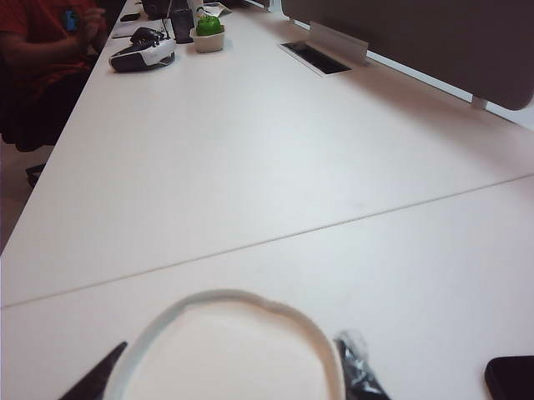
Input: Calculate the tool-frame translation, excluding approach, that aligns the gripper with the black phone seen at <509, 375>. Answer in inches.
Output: right: 6.4 inches, then down: 5.8 inches
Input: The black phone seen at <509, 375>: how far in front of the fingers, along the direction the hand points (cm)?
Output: ~9.3 centimeters
